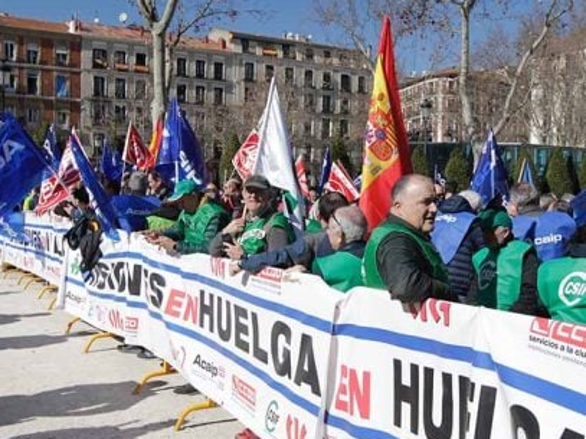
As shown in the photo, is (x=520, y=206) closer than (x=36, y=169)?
Yes

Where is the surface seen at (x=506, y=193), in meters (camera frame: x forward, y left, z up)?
(9.52, -2.76, 0.33)

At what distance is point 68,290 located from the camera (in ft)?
32.1

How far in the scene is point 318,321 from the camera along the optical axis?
4.10 metres

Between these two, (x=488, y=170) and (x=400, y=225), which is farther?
(x=488, y=170)

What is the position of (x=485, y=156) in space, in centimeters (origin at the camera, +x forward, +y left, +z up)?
(940, -246, 81)

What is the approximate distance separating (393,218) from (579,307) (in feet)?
3.82

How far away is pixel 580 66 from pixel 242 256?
44.8 metres

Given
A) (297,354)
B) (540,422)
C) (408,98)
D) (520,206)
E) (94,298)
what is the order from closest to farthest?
1. (540,422)
2. (297,354)
3. (520,206)
4. (94,298)
5. (408,98)

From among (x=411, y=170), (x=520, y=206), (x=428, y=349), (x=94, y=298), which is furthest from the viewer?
(x=94, y=298)

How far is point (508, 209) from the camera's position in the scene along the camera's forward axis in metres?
7.48

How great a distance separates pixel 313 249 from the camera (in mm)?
5718

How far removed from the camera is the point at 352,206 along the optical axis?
203 inches

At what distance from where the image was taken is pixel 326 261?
16.0 ft

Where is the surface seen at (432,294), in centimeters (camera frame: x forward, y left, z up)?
(344, -65, -35)

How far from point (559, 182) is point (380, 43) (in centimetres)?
3276

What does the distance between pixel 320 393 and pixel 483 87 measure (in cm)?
4545

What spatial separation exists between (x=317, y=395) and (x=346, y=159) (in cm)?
3131

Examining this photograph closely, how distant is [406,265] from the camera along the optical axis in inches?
137

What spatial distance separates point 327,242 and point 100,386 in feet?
9.00

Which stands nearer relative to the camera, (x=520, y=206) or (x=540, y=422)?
(x=540, y=422)

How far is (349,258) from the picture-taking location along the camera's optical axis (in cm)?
486

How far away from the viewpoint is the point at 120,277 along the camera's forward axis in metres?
7.67
